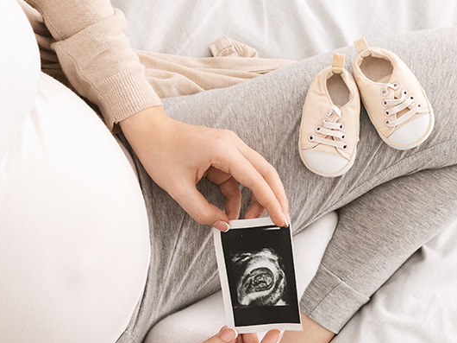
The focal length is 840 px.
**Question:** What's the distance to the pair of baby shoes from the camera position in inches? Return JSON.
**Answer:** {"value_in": 30.6}

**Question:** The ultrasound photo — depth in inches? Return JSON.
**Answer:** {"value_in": 29.5}

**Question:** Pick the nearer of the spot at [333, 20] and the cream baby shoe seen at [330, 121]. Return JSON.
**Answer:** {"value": "cream baby shoe seen at [330, 121]"}

